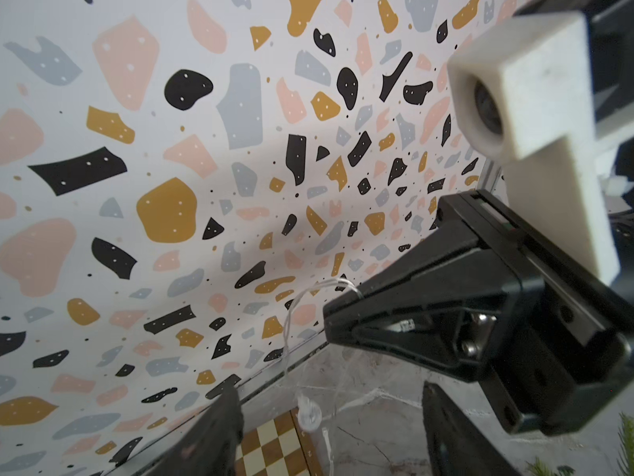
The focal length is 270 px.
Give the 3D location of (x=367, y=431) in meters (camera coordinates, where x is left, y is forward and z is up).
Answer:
(-0.079, 0.399, -0.280)

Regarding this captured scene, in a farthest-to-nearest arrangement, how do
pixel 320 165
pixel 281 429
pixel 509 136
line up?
pixel 281 429 → pixel 320 165 → pixel 509 136

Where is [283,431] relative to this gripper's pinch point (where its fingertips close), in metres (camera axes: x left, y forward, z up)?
(0.054, 0.287, -0.208)

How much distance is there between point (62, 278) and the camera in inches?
9.61

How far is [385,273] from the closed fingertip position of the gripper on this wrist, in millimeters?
53

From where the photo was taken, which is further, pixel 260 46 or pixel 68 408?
pixel 68 408

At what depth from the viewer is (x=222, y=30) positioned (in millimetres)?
229

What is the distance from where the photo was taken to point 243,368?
0.45 metres

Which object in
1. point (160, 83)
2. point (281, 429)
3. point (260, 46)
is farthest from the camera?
point (281, 429)

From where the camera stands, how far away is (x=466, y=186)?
63.0cm

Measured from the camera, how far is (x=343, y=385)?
450 mm

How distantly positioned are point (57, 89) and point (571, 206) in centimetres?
28.9

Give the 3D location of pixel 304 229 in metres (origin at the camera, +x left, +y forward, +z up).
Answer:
(0.017, 0.389, 0.010)

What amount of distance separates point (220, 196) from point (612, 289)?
29.9 centimetres

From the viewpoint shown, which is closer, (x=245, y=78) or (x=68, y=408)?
(x=245, y=78)

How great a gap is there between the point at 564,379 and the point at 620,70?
0.279 ft

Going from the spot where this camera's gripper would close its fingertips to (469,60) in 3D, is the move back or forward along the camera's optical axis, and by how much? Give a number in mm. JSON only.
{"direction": "back", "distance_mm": 23}

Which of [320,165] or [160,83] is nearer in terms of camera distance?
[160,83]

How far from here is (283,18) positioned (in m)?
0.25

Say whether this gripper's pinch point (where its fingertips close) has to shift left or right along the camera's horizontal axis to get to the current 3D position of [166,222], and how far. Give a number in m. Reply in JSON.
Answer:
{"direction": "left", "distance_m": 0.153}

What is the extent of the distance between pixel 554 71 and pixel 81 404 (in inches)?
17.88

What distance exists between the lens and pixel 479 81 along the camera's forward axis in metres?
0.07

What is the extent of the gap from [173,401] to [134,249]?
0.25 meters

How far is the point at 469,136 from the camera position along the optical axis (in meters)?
0.08

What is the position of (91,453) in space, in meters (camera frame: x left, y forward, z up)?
(0.284, 0.346, -0.255)

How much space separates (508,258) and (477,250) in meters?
0.01

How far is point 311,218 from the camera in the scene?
386 millimetres
